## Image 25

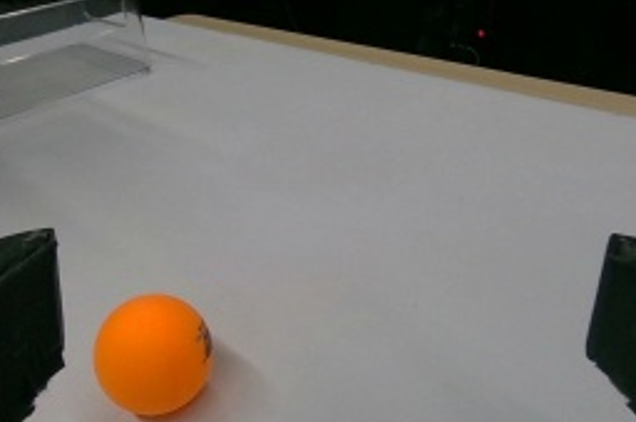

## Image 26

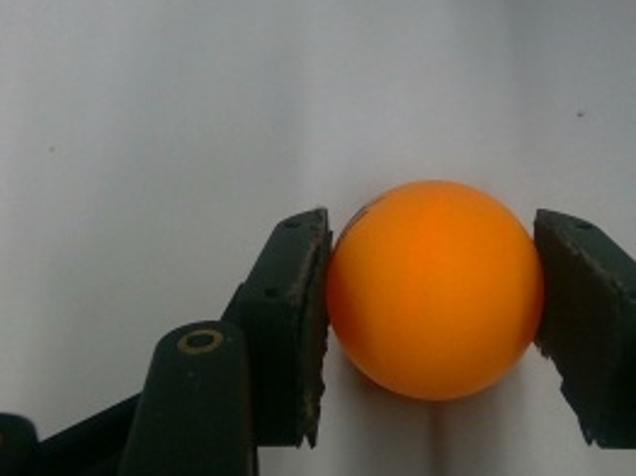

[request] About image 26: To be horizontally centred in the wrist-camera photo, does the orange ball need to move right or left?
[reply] left
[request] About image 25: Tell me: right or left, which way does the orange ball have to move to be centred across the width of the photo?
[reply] right
